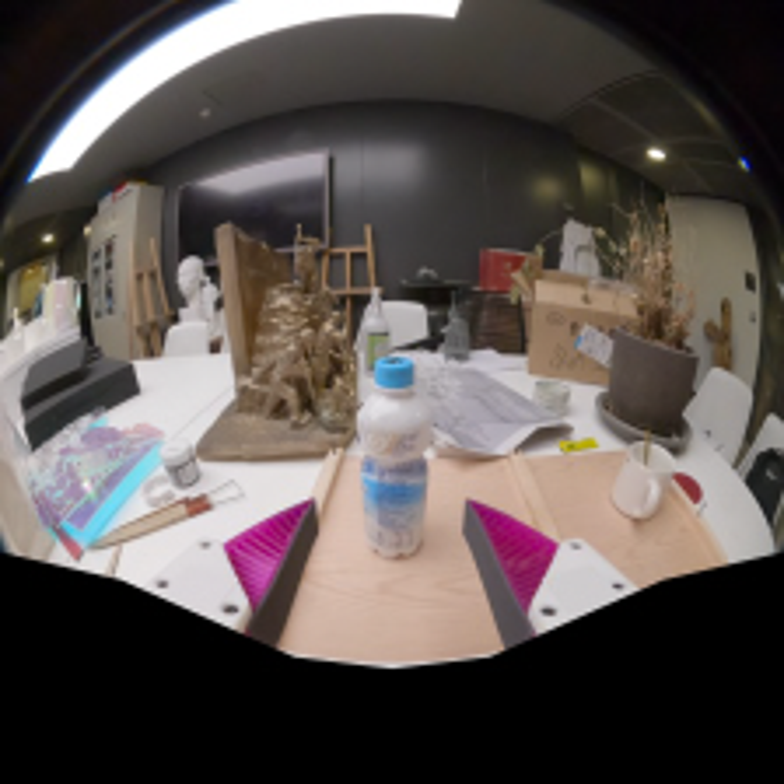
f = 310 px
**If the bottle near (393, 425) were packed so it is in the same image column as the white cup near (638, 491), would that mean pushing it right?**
Yes

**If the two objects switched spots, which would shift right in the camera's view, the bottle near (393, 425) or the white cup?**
The bottle

